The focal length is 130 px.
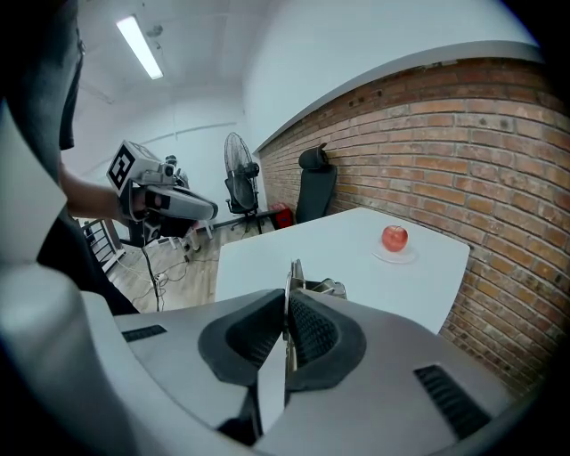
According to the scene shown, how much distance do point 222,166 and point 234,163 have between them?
167.4 cm

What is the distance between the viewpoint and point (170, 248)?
2.229 metres

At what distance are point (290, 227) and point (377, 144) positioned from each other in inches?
24.34

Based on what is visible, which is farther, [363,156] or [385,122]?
[363,156]

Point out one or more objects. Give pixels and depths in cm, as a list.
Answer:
- floor fan [238, 160]: 122.9 cm

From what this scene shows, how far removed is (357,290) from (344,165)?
799mm

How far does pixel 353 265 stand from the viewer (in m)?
0.342

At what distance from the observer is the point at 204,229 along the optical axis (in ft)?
8.908

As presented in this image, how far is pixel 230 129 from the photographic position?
237.0 centimetres

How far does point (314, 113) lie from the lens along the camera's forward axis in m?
0.867

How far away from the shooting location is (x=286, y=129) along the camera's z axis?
1.333 meters

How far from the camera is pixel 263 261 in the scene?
41.5cm

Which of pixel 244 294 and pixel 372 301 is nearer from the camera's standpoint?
pixel 372 301

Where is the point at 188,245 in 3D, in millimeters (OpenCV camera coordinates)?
(-1695, 344, 2041)

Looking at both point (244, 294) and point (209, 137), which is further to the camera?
point (209, 137)

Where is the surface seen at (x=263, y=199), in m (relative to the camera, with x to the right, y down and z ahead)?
(-0.520, -0.608, 3.027)

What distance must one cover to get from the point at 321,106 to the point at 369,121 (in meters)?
0.429

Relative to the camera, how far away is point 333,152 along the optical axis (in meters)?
0.853
